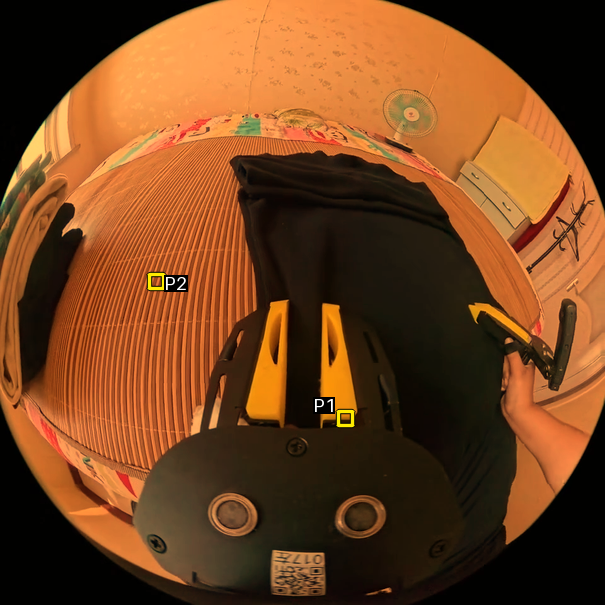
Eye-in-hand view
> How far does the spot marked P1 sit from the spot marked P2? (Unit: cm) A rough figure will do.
21
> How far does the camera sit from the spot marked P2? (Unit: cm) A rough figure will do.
15
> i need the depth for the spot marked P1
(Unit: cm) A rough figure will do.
6
